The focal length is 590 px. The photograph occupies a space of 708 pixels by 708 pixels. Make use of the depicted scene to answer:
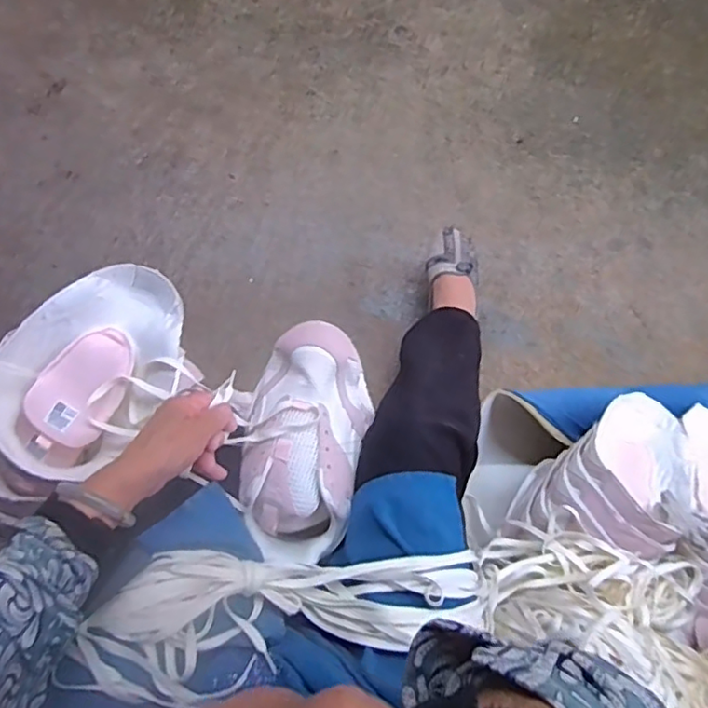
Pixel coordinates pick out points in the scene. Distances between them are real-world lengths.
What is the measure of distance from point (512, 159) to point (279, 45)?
579mm

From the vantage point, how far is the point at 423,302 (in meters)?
1.05

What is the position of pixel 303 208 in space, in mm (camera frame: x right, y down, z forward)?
(-96, -277, 1104)

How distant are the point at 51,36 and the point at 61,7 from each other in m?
0.10

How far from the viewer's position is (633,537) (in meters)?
0.70

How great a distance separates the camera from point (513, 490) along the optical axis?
0.86 m

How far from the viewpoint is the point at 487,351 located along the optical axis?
1.01 metres

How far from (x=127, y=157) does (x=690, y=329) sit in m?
1.09

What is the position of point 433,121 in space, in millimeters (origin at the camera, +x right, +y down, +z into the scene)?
(165, -483, 1204)

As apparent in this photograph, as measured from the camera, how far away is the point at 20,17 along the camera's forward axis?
126.6 centimetres

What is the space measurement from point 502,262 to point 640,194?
1.086ft

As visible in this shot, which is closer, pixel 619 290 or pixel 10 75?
pixel 619 290

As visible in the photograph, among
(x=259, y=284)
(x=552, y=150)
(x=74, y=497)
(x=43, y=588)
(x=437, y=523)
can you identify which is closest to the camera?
(x=43, y=588)

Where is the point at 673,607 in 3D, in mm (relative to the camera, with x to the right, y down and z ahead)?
(371, 293, 725)

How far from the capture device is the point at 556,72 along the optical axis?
1258 mm

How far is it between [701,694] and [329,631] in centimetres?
35.8

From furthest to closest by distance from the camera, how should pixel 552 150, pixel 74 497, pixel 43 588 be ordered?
pixel 552 150 → pixel 74 497 → pixel 43 588

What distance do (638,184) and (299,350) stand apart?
88.7 centimetres

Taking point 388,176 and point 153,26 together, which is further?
point 153,26

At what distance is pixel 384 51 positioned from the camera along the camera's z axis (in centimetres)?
127.7

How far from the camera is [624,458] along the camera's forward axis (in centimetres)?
81.6

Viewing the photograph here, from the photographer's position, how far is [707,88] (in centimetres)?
125.6

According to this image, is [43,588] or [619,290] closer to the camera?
[43,588]
